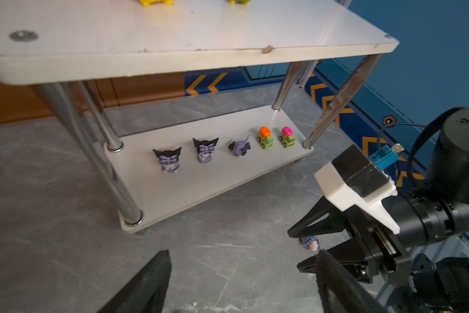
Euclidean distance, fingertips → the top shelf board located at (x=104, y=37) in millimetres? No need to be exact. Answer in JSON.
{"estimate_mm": 162}

